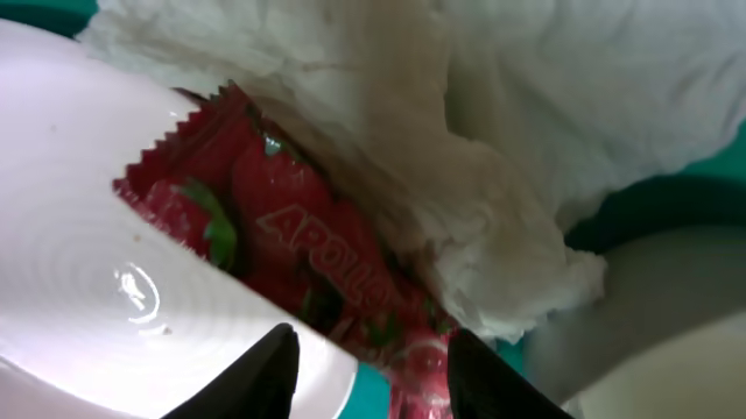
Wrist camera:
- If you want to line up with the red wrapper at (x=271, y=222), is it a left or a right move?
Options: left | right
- left
